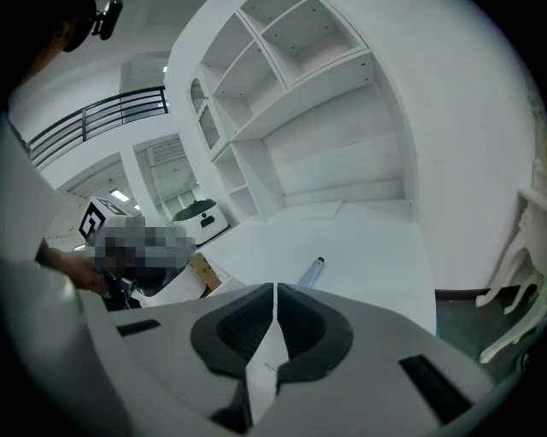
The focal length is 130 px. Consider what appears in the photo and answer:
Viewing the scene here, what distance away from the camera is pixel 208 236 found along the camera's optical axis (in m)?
1.294

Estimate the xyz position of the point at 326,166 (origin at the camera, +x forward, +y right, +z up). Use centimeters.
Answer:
(61.8, 26.6, 27.1)

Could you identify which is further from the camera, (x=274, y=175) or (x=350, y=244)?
(x=274, y=175)

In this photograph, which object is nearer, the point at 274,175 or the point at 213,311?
the point at 213,311

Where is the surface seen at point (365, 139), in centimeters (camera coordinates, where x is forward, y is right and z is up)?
(44.0, 39.3, 34.5)

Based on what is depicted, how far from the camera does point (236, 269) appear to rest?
1.424 ft

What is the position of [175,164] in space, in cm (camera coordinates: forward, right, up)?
(284.2, -268.5, 148.5)

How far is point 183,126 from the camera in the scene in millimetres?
1408

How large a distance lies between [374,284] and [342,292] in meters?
0.068

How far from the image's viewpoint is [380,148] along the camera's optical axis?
0.414m

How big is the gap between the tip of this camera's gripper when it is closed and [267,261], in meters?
0.320

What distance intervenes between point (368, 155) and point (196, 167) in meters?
2.044

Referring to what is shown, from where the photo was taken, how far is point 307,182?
0.733 m

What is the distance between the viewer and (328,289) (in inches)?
9.52

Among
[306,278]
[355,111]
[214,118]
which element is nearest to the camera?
[306,278]

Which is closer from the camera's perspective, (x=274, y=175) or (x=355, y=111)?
(x=355, y=111)

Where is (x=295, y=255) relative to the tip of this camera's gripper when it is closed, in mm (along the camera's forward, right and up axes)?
(287, 71, -62)

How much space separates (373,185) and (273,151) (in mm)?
602

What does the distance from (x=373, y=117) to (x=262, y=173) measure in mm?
641

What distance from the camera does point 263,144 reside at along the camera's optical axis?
2.549 ft

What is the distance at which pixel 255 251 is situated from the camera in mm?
507

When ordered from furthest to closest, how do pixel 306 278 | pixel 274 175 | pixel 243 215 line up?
pixel 243 215 > pixel 274 175 > pixel 306 278

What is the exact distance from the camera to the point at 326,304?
0.212 feet

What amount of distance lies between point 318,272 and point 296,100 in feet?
1.984

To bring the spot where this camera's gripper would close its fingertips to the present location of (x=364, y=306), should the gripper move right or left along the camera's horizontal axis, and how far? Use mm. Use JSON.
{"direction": "right", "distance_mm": 56}

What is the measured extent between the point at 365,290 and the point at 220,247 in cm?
68.1

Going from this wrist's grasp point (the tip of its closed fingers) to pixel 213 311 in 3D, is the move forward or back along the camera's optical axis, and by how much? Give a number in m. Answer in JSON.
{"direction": "back", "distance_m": 0.052}
